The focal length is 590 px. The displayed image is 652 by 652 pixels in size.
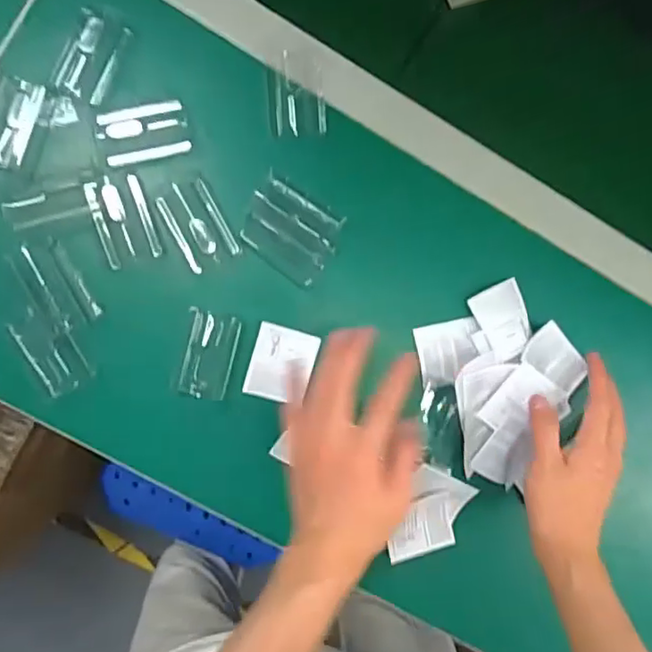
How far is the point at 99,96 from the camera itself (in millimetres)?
471

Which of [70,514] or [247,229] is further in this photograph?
[70,514]

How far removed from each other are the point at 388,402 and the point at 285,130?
0.24 metres

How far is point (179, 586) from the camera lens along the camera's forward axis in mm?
683

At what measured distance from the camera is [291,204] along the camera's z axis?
484 mm

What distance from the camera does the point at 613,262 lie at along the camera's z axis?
1.777 feet

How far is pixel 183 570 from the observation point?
0.71 m

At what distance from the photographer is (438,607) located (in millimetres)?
546

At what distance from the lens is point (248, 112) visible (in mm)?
487

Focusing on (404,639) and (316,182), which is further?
(404,639)

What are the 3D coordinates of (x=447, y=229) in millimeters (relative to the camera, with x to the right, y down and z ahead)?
(110, -87, 535)

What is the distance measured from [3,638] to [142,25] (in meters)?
1.21

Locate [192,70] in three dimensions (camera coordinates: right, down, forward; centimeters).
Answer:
(-10.9, -21.0, 48.3)

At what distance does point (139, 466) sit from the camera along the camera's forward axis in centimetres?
53.3

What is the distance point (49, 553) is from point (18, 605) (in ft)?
0.35

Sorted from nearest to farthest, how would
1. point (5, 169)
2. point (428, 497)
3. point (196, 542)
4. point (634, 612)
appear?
point (5, 169)
point (428, 497)
point (634, 612)
point (196, 542)

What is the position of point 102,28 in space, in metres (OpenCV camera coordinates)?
(-0.177, -0.235, 0.466)

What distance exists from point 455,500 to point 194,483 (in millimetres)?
241

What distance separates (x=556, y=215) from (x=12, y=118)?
0.46m

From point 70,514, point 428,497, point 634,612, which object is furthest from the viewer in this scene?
point 70,514

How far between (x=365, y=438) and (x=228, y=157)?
257 millimetres

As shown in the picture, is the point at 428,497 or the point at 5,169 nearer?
the point at 5,169

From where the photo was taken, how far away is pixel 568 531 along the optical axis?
41.9 cm
